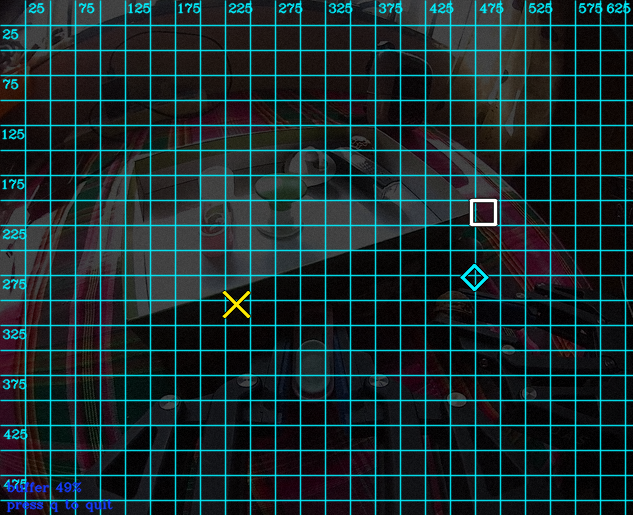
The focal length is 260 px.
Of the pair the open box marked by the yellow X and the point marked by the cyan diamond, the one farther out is the point marked by the cyan diamond.
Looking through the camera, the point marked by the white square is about 25 cm away.
